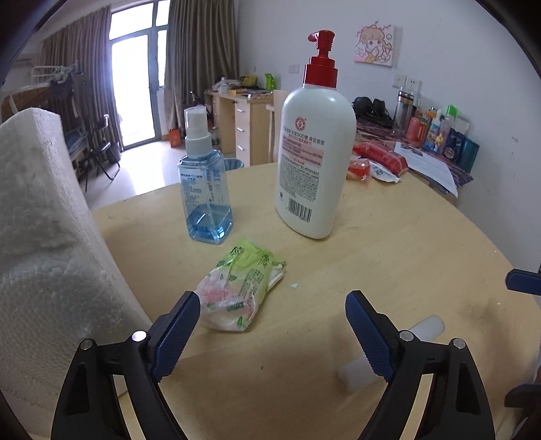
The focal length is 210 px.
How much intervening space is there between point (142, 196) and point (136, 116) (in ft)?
11.259

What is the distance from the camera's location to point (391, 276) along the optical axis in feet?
0.619

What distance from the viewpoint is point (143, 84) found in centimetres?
210.8

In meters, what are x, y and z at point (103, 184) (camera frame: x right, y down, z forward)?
(-1.990, -0.603, 1.796)

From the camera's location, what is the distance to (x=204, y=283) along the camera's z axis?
0.492 feet

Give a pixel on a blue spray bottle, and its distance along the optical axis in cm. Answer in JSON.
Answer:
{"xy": [206, 190], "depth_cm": 17.6}

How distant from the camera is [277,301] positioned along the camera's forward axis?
6.59 inches

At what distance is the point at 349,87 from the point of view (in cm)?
105.5

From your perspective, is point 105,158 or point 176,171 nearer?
point 176,171

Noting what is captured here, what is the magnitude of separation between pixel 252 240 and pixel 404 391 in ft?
0.632

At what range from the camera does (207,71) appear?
2331 millimetres

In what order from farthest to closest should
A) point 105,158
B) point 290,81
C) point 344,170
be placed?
point 105,158 → point 290,81 → point 344,170

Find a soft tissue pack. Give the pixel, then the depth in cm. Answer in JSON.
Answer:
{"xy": [237, 291], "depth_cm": 13.8}

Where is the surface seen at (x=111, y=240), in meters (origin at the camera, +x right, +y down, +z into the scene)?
(-0.203, 0.007, 0.205)

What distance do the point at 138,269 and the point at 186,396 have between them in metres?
0.132

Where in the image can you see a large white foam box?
[44, 237]

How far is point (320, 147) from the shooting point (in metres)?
0.157

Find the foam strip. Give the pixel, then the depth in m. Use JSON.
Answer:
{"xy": [423, 328], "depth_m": 0.140}

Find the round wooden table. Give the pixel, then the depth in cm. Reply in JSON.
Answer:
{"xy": [406, 254], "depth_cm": 21.3}

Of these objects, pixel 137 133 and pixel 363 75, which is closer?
pixel 363 75

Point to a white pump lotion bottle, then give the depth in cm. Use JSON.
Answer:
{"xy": [314, 162], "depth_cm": 16.9}

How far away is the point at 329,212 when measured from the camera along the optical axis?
0.199 m
